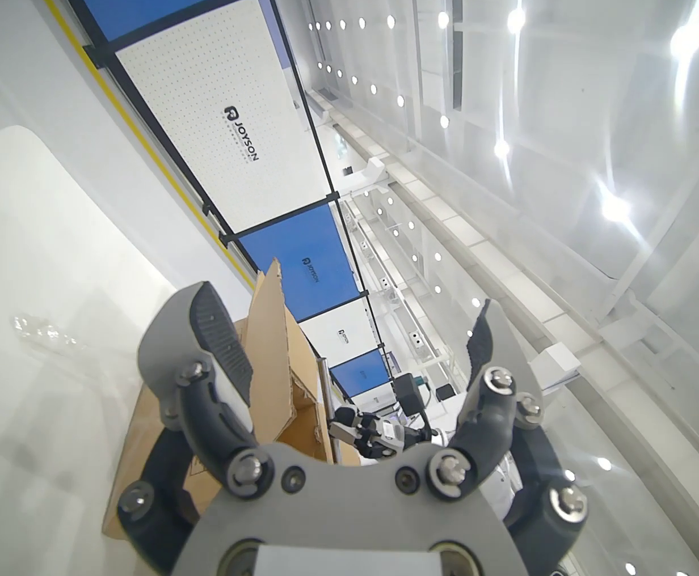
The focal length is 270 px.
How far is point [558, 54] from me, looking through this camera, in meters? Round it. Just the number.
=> 5.59
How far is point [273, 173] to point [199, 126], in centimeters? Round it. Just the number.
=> 61
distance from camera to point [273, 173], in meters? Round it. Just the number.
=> 2.28
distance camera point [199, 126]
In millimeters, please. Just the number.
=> 1920
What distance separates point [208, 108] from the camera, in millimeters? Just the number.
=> 1860
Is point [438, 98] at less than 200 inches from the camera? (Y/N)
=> N
